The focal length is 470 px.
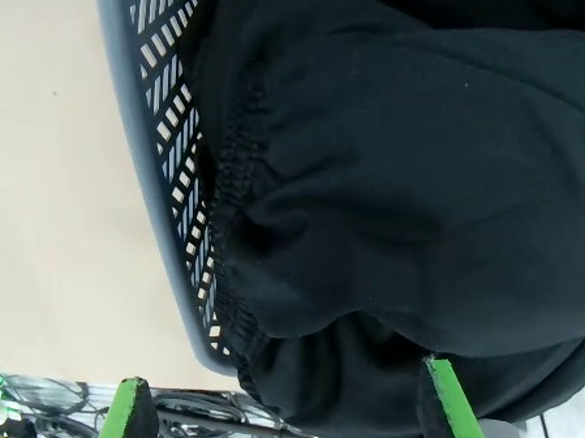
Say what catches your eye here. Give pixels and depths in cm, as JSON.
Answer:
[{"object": "black bottoms", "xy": [426, 183], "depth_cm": 15.2}]

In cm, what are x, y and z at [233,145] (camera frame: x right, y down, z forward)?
(-2.1, -2.7, 16.9)

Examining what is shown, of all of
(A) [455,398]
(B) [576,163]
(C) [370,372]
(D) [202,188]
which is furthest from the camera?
(D) [202,188]

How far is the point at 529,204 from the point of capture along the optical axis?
0.490ft

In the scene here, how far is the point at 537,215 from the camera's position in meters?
0.148

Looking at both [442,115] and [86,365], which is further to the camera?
[86,365]

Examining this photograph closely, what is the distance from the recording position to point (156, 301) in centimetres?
43.7

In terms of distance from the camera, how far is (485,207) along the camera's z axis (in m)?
0.152

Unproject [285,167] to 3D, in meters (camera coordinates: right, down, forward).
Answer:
(-0.002, -0.018, 0.164)

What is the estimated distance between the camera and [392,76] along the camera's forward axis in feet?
0.506

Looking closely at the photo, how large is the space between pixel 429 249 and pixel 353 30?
0.082 meters

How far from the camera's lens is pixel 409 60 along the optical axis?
153 mm

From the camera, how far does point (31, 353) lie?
0.518 meters

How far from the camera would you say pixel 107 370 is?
0.531 metres

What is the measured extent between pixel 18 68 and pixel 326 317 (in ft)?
0.888

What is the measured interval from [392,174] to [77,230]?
0.312 meters

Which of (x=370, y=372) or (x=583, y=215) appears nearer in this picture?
(x=583, y=215)

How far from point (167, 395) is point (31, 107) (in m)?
0.641
